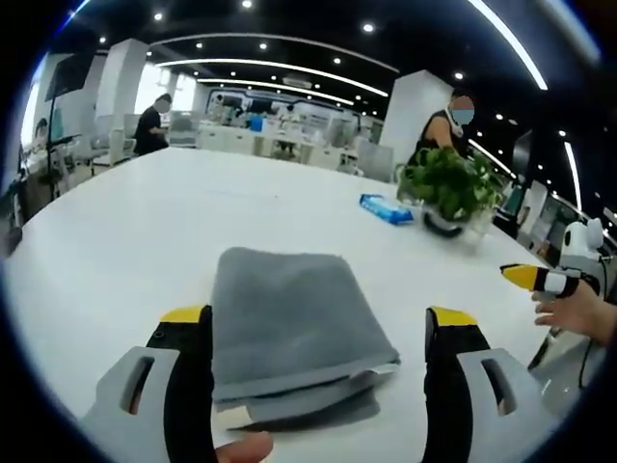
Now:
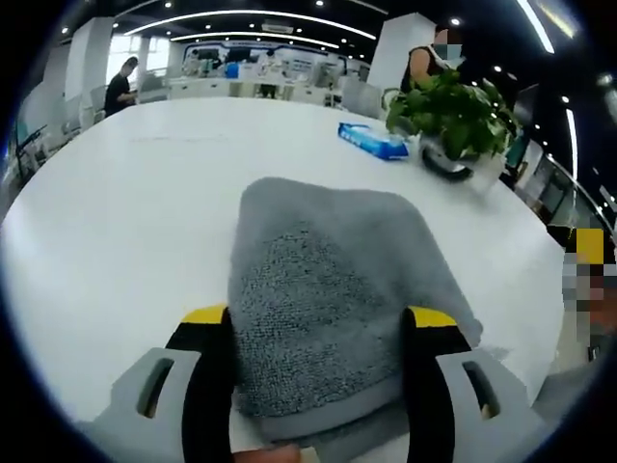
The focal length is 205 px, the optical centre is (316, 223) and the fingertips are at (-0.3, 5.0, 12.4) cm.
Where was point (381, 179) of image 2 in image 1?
[391, 241]
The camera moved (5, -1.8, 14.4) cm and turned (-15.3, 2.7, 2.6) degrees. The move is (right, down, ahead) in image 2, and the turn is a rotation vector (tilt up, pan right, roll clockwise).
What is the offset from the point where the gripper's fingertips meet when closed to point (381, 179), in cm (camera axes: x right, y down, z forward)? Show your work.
In image 1: (391, 241)
Lens distortion: small
Without the rotation = (391, 241) rotated by (15.3, -2.7, -2.6) degrees = (381, 183)
Disparity in y = 183 - 179 = 4 px, too small to triangulate
Depth by eye ≈ 33.4 cm
Right of the camera ≈ 11.1 cm
Down from the camera ≈ -7.5 cm
Offset = (right, down, depth) - fingertips = (11.1, -7.5, 33.4) - (-0.3, 5.0, 12.4) = (11.4, -12.5, 21.0) cm
Between the fingers? no
